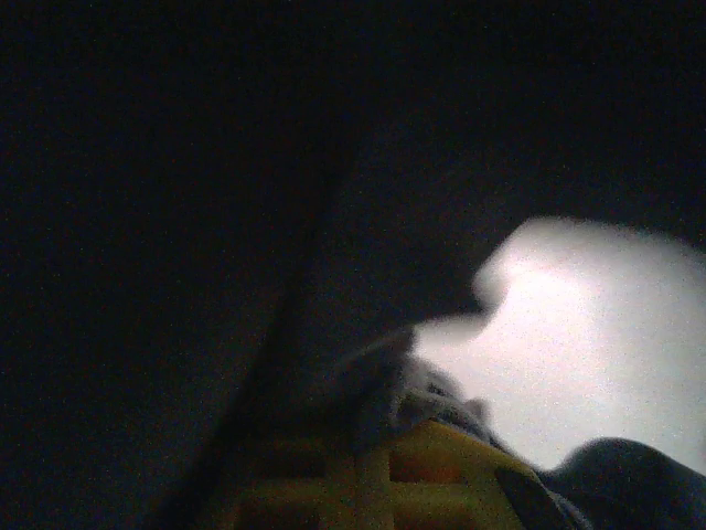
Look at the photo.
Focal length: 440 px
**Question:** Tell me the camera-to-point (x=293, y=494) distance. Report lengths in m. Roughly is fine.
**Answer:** It's 0.06m away.

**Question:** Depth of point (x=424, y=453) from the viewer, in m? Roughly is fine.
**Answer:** Point (x=424, y=453) sits about 0.07m away.

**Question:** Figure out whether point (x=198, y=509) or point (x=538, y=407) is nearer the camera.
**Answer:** It looks like point (x=198, y=509) is nearer.

